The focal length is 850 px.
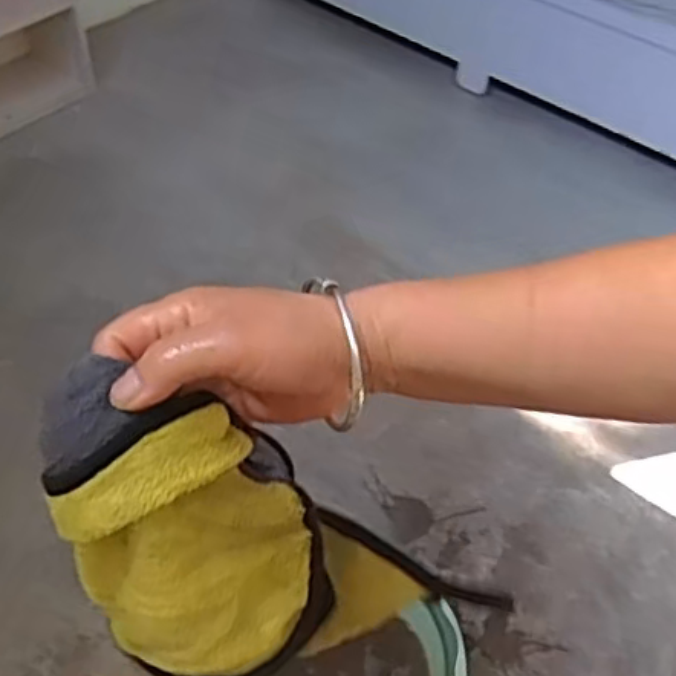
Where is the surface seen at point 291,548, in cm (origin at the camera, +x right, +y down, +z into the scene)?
(-2.2, 9.9, 40.7)

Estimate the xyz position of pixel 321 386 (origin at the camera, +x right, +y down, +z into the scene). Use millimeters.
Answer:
(-7, 21, 371)

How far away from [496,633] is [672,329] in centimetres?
111.8

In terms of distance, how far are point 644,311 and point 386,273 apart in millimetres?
1598

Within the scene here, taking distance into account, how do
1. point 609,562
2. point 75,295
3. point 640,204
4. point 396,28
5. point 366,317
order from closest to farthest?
point 366,317
point 609,562
point 75,295
point 640,204
point 396,28

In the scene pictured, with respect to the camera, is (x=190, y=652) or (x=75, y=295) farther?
(x=75, y=295)

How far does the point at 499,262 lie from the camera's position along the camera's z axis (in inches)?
79.86

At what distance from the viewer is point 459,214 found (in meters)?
2.05

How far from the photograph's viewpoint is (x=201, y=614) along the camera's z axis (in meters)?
0.38

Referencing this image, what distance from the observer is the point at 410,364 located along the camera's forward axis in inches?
14.69

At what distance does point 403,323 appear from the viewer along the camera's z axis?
0.37m

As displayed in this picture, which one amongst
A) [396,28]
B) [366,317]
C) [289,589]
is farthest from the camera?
[396,28]

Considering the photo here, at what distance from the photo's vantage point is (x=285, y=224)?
1958 millimetres

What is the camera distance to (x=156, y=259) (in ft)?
6.07

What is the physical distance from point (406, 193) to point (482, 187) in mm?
191

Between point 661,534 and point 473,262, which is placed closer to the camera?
point 661,534

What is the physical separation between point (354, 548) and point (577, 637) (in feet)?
3.34

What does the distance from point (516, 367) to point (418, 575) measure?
18.1 centimetres

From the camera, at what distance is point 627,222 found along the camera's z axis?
79.57 inches

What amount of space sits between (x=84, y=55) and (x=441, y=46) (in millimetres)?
951

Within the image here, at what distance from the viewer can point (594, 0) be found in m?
1.87

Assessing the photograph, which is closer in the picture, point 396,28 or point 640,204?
point 640,204

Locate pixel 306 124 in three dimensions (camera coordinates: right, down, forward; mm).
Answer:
(-80, -544, 2151)
